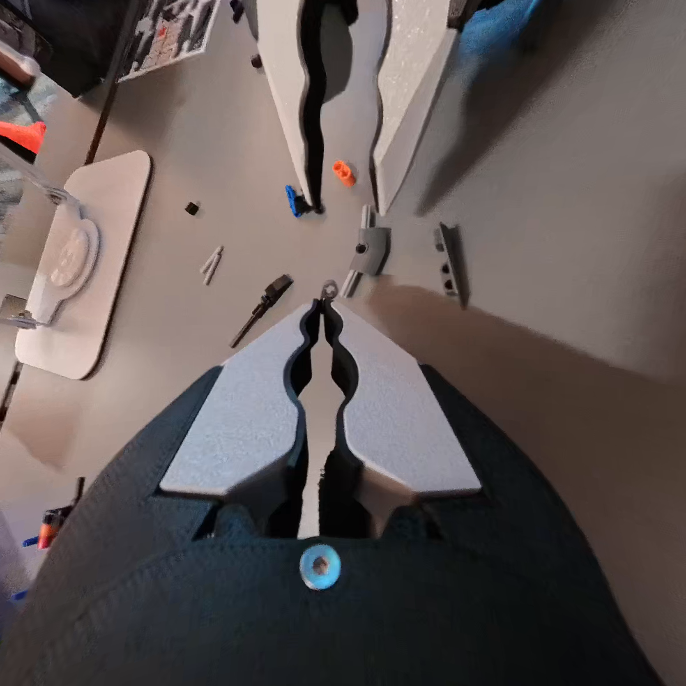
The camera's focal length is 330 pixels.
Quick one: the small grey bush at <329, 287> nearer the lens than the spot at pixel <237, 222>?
yep

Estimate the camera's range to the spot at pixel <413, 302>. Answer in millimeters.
169 mm

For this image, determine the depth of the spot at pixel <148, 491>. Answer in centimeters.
6.2 cm

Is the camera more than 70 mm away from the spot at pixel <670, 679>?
yep

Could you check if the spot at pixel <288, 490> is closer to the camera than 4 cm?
nope

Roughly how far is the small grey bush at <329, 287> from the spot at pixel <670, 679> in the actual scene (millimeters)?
192 mm

